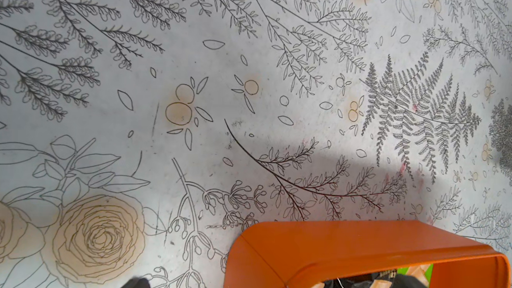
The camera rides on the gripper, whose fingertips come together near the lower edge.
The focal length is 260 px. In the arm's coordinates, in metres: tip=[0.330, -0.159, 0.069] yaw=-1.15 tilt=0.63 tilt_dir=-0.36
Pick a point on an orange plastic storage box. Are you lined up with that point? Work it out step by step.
Orange plastic storage box: at (284, 257)
Going straight down, the gripper lands at: (218, 232)
Gap right in the image ≈ 0.018 m
Gap up in the image ≈ -0.001 m
Image right, in the arm's axes = (cos(yaw), sin(yaw)) = (cos(-1.15), sin(-1.15)) = (0.408, -0.913)
Image up, in the arm's axes = (-sin(yaw), cos(yaw)) = (0.913, 0.408)
Move = gap right × image right + gap up × image up = 0.018 × (0.408, -0.913) + (-0.001) × (0.913, 0.408) = (0.006, -0.017) m
New position = tip + move = (0.330, -0.159) + (0.006, -0.017) = (0.336, -0.176) m
Length of the move = √(0.006² + (-0.017)²) = 0.018 m
Lined up (within 0.02 m)? 0.018 < 0.02, so yes
